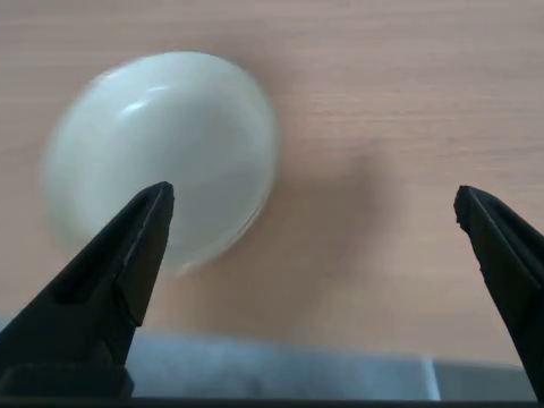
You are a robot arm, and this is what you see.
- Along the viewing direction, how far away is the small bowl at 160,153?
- 9.6 in.
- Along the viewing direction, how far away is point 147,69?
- 9.7 in.
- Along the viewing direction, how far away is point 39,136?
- 10.5 in.
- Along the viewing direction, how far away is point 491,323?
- 6.9 in.
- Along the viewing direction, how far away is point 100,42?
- 11.6 in.
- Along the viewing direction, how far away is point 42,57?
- 11.7 in.
